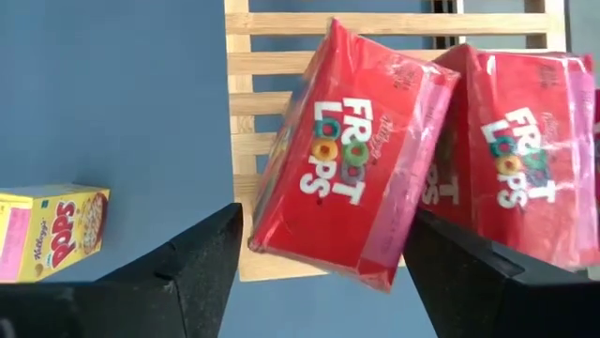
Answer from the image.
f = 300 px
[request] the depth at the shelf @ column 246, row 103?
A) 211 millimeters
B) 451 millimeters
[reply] A
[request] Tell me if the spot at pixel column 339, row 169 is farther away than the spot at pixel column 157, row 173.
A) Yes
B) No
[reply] B
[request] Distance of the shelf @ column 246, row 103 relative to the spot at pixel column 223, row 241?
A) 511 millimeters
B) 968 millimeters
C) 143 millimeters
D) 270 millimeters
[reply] C
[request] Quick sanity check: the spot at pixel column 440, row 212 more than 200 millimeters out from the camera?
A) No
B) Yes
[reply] A
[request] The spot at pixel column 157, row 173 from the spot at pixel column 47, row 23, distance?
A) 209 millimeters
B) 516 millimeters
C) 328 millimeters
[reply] A
